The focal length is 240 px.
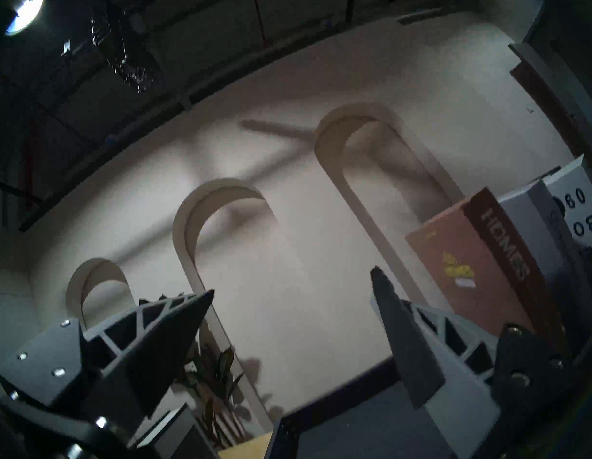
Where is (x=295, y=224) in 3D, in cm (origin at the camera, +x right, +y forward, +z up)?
(0.1, 169.9, 3.5)

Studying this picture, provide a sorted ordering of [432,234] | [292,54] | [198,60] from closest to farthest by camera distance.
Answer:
[432,234], [292,54], [198,60]

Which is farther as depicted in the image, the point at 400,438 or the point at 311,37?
the point at 311,37

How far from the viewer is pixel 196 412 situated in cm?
145.3

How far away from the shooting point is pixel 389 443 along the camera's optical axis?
0.306 meters

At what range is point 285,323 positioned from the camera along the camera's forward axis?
1733 mm

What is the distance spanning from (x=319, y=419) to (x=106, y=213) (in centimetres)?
229.9

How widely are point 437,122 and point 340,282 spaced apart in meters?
1.500

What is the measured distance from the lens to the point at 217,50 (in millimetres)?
3310

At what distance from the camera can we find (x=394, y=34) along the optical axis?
80.87 inches

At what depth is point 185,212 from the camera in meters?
1.917

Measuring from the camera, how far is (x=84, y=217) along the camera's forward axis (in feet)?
6.187

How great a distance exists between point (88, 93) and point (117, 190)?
2230 millimetres

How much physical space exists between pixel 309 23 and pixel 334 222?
3998 mm

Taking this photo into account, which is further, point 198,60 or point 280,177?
point 198,60

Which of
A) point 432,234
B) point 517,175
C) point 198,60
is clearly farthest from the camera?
point 198,60

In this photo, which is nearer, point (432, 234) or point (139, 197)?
point (432, 234)

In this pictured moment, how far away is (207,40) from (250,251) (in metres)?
3.359

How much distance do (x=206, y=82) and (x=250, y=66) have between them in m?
0.450

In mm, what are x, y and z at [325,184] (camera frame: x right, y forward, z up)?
(222, 1747, 329)

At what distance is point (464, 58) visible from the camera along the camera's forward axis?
7.112ft

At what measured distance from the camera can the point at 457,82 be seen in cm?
186.0

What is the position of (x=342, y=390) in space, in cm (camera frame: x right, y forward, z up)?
(10.0, 47.1, -34.4)
